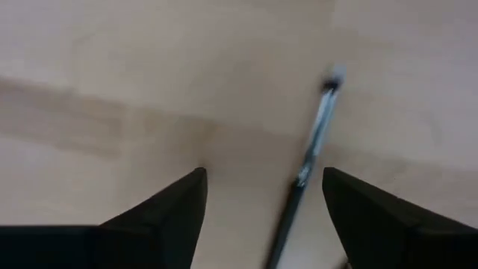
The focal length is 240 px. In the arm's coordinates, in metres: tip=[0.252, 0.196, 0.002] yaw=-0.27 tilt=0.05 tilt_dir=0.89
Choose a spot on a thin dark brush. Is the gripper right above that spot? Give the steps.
Thin dark brush: at (314, 142)
Where the gripper would land: (260, 165)
Error right in the image ≈ 0.026 m
Error up in the image ≈ 0.012 m
Image right, in the arm's axes = (cos(yaw), sin(yaw)) = (cos(-0.27), sin(-0.27)) = (0.964, -0.267)
Image up, in the arm's axes = (-sin(yaw), cos(yaw)) = (0.267, 0.964)
Move = error right * image right + error up * image up = 0.026 * (0.964, -0.267) + 0.012 * (0.267, 0.964) = (0.028, 0.005) m
Target = tip + move = (0.252, 0.196) + (0.028, 0.005) = (0.280, 0.201) m
Distance to move = sqrt(0.028^2 + 0.005^2) = 0.028 m
Lined up (within 0.02 m)? 0.028 >= 0.02, so no
